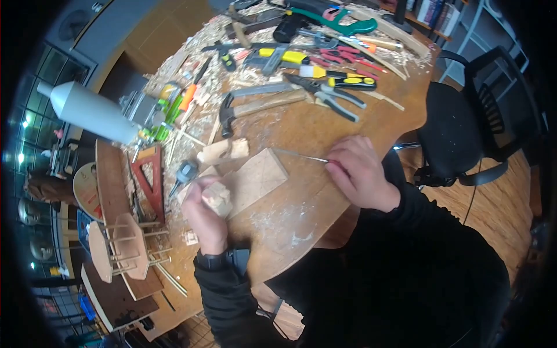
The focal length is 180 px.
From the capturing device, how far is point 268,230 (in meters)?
0.32

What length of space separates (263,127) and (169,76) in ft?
1.30

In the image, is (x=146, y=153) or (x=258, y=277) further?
(x=146, y=153)

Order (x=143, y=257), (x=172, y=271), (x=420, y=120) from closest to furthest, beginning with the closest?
(x=143, y=257) < (x=420, y=120) < (x=172, y=271)

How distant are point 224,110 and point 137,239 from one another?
0.34m

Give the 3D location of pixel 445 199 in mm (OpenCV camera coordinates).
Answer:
(1101, 152, 794)

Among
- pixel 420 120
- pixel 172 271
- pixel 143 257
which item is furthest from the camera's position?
pixel 172 271

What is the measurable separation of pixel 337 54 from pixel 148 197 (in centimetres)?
60.1

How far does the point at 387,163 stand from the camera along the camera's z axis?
39.8cm

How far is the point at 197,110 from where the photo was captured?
0.40 m

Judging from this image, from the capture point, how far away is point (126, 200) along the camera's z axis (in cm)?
44.2

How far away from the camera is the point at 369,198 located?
0.26 metres

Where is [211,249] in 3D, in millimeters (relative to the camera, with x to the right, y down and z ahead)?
(-110, 119, 257)

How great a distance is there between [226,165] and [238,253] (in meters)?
0.18

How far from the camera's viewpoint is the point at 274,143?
34.5cm

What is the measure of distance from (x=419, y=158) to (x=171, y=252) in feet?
4.46

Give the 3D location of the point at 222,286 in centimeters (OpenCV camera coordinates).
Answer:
(-10.2, 19.5, 26.1)

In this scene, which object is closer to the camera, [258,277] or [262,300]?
[258,277]

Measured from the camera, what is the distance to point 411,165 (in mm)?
905

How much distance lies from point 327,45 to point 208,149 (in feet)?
1.21

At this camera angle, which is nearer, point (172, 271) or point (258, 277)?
point (258, 277)

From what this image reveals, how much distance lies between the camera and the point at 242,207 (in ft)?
1.08

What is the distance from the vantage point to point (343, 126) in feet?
1.07
